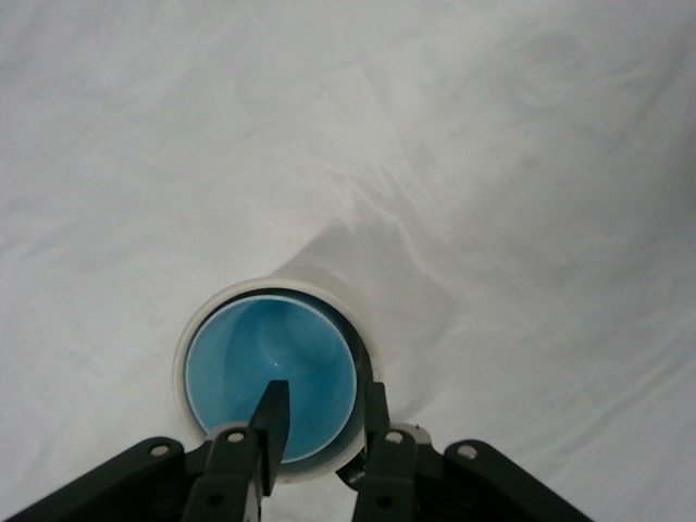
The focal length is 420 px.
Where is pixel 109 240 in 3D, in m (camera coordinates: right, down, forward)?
(-0.150, -0.015, 0.259)

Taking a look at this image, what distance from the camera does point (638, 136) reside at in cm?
24.8

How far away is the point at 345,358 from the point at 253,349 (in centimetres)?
5.0

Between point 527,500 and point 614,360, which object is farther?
point 614,360

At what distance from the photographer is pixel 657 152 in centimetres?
24.9

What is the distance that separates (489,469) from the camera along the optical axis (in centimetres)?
10.2

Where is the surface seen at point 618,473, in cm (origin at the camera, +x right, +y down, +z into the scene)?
(17.6, 13.7, 27.6)

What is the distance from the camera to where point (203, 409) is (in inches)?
6.92

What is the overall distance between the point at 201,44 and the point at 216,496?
0.243 m

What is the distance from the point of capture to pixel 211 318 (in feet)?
0.586

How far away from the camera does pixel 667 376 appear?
0.266 m

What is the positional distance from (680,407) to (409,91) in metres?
0.264

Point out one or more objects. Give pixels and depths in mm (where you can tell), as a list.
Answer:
- white mug (201, 326): 179 mm
- blue cup (271, 375)

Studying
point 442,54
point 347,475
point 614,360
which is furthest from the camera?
point 614,360

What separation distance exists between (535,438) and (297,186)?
222 millimetres

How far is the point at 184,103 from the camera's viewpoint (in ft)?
0.813

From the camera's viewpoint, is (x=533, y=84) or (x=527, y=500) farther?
(x=533, y=84)

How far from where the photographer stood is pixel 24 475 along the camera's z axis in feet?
0.928
